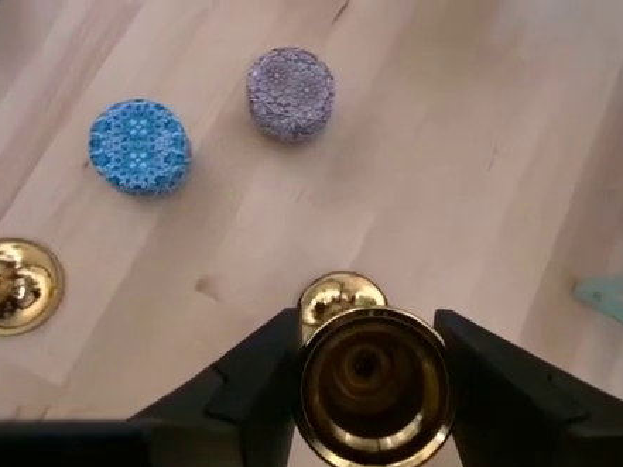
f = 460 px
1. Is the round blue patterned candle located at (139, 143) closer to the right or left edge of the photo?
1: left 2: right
1
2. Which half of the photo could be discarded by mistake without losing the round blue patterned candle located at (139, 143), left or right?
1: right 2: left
1
